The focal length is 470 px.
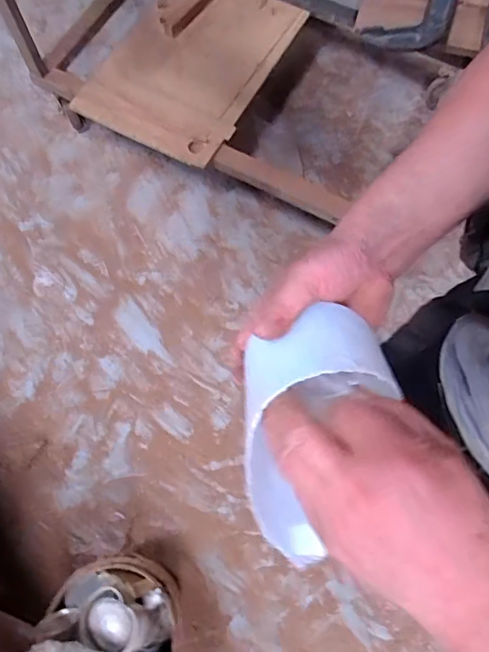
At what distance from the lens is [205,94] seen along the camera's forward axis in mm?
1348

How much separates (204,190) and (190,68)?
34.7 centimetres

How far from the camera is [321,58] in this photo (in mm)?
1632

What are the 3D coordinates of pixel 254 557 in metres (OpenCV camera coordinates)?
(0.023, 0.561, 1.123)

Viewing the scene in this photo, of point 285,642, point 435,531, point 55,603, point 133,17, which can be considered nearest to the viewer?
point 435,531

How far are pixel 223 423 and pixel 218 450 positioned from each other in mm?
70

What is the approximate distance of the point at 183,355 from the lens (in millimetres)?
1277

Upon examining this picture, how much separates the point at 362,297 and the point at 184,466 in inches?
38.33

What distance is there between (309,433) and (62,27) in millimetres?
1886

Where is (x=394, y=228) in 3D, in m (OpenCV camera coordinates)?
(0.105, -0.068, 0.337)

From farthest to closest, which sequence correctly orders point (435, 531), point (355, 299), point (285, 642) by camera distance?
point (285, 642), point (355, 299), point (435, 531)

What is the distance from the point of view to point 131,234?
4.600 ft

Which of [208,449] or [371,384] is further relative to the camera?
[208,449]

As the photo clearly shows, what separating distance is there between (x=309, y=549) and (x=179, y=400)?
99.2 cm

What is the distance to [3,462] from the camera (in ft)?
3.80

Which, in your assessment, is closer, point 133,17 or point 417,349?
point 417,349

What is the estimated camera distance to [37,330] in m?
1.30

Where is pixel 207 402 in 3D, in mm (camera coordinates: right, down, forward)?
(-103, 208, 1252)

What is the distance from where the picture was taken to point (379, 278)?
13.61 inches

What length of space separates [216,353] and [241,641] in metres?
0.69

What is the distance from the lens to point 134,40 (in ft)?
4.83

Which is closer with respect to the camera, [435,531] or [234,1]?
[435,531]

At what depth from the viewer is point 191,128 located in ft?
4.23
